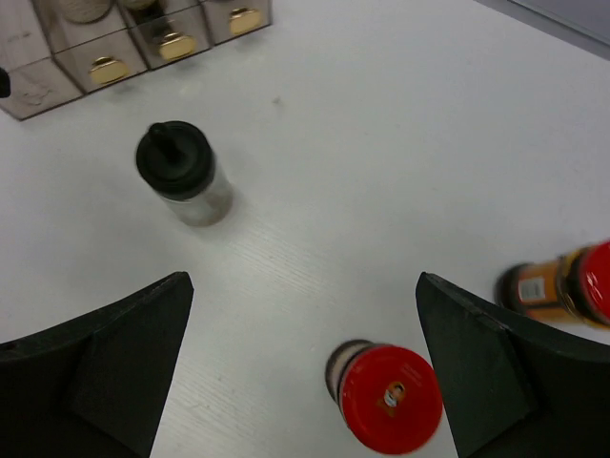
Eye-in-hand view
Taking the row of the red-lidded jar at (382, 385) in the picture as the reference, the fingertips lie above it.
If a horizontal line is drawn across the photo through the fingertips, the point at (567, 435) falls below it.
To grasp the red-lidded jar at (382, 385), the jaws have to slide right.
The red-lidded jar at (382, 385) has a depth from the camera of 23.7 centimetres.
